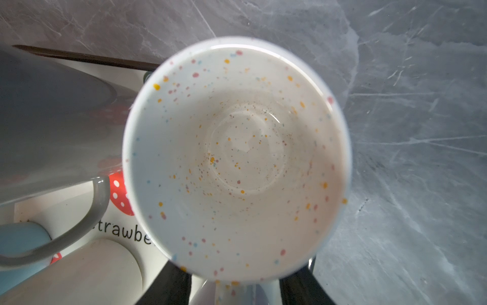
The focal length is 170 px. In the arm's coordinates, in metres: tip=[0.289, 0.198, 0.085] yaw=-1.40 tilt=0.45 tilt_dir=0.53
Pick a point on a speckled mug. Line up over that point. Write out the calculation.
Speckled mug: at (237, 154)
Where the gripper would land: (235, 245)
Gap right in the picture ≈ -0.009 m
Gap up in the picture ≈ 0.042 m
Picture right, in the arm's axes = (cos(yaw), sin(yaw)) = (cos(-1.40), sin(-1.40)) = (0.170, -0.985)
Picture up, in the arm's axes = (-sin(yaw), cos(yaw)) = (0.985, 0.170)
Move = gap right × picture right + gap up × picture up = -0.009 × (0.170, -0.985) + 0.042 × (0.985, 0.170) = (0.040, 0.016) m
Target = tip + move = (0.289, 0.198) + (0.040, 0.016) = (0.329, 0.214) m
Distance to move = √(0.040² + 0.016²) = 0.043 m
Lined up to begin with (within 0.02 m)? 0.043 ≥ 0.02, so no
